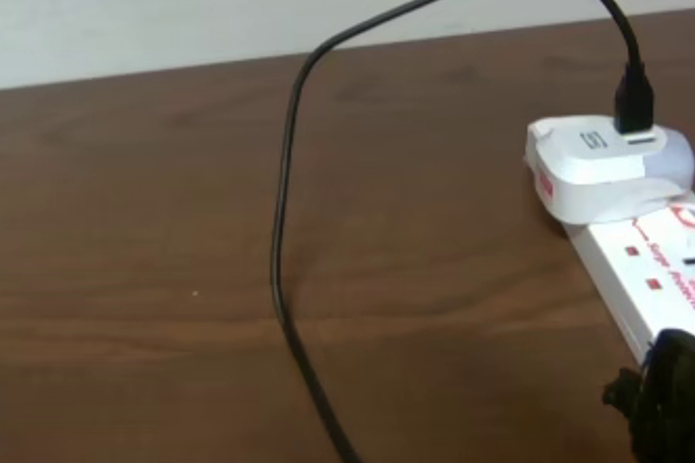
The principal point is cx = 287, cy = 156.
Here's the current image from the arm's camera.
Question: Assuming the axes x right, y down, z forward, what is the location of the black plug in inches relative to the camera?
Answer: (6.7, -1.1, 13.0)

